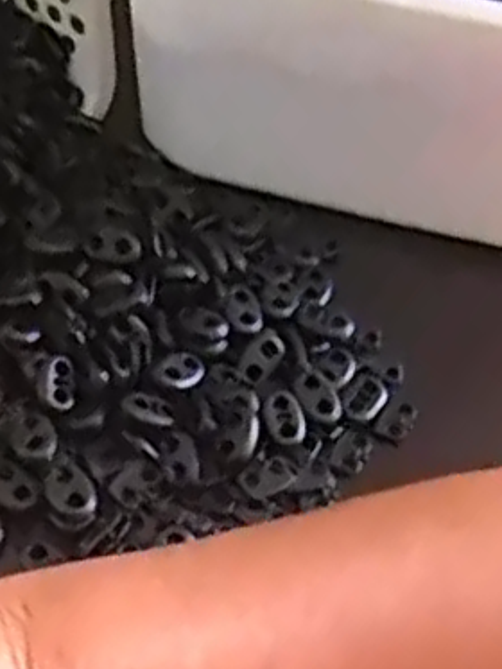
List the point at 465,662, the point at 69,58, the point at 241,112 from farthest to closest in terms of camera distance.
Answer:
the point at 69,58 > the point at 241,112 > the point at 465,662

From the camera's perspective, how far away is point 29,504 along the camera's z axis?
383 millimetres

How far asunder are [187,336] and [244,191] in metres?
0.09

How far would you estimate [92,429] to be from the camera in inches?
15.68

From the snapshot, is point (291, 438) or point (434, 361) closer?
point (291, 438)

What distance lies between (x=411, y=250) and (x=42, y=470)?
181 mm

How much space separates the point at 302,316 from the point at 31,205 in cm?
11.3

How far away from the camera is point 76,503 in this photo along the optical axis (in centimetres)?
38.0

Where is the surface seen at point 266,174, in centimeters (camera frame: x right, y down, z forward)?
(0.6, -6.4, 47.4)

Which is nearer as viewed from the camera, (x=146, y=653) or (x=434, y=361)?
(x=146, y=653)

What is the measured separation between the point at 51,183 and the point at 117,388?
3.86 inches

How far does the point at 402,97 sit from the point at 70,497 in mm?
181

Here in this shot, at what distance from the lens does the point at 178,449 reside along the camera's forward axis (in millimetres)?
393

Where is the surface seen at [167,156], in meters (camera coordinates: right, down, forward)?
(-0.034, -0.073, 0.482)

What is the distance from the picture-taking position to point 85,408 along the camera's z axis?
402 mm

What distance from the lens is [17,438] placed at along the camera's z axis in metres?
0.39

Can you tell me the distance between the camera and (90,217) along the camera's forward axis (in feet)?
1.46

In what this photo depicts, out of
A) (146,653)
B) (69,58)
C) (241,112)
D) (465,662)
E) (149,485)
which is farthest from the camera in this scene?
(69,58)

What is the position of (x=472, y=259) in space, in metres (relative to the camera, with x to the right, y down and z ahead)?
(0.090, -0.030, 0.474)

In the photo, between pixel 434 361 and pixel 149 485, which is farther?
pixel 434 361

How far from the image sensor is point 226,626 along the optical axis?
0.28 metres

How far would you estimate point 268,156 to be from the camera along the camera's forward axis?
46.6 centimetres
